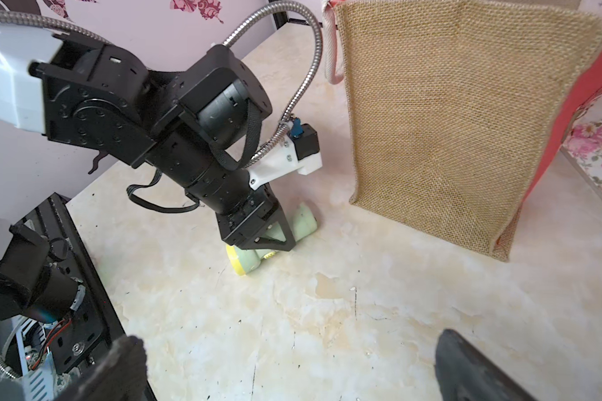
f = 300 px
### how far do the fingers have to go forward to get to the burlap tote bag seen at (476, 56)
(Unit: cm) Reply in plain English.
In the pointing direction, the distance still to close between the jaws and the burlap tote bag seen at (476, 56) is 17.7 cm.

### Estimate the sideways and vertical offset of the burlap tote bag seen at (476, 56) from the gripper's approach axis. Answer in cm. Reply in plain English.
In the gripper frame, pointing the fingers straight at the burlap tote bag seen at (476, 56) calls for a shift of 13.8 cm to the right and 6.7 cm up.

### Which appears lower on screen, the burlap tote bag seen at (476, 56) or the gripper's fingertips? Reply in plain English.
In the photo, the gripper's fingertips appear lower than the burlap tote bag seen at (476, 56).

